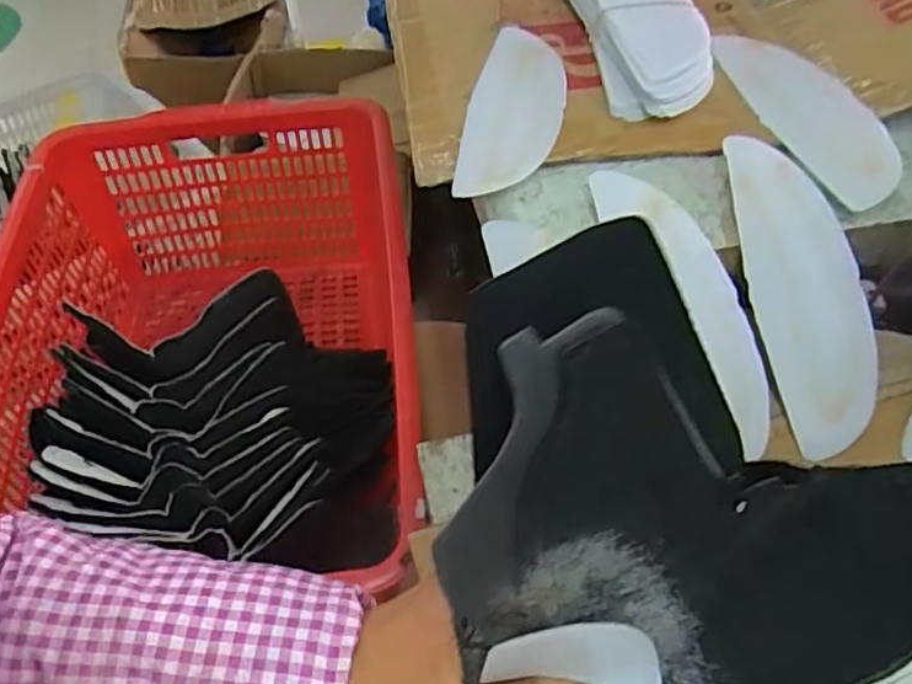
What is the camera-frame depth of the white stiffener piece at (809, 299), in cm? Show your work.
Opposite edges: (753, 139), (836, 456)
True size across the view ≈ 21.6 cm
Size in pixels = √((836 − 753)² + (456 − 139)²) = 328 px
Focal length ≈ 750 px
Depth = focal length × true size ÷ size in pixels = 750 × 21.6 ÷ 328 = 49.4 cm
